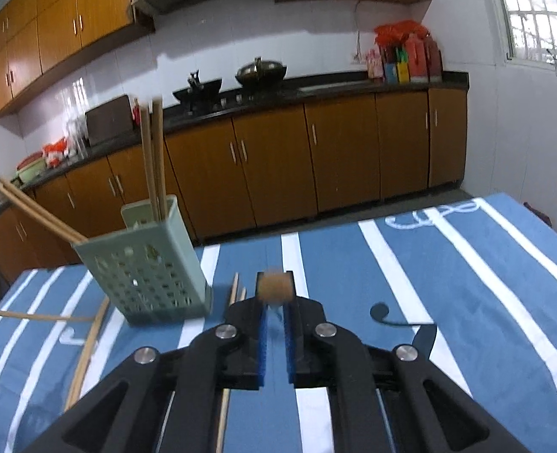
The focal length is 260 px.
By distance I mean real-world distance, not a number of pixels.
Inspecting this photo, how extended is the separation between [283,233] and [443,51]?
177.7 centimetres

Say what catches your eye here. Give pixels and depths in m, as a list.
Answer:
- pale green perforated utensil holder (148, 266): 0.257 m

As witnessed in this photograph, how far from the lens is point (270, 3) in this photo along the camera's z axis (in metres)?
1.359

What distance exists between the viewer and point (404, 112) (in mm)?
1314

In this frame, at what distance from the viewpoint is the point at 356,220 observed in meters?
1.550

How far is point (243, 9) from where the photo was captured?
1.363m

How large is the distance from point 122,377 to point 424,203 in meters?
1.848

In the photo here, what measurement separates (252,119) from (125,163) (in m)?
0.759

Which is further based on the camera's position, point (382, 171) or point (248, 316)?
point (382, 171)

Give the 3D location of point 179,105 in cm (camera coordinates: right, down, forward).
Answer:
(-71.6, -87.0, 165.9)

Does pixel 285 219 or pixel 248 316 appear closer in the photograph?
pixel 248 316

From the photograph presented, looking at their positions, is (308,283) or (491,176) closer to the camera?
(308,283)

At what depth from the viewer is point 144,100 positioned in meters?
1.596

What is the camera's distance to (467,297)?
0.827 feet

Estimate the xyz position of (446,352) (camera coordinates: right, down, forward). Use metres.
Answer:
(0.171, 0.130, 0.204)

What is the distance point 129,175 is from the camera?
4.304ft

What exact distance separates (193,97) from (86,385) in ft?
4.865

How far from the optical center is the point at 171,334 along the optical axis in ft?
0.950
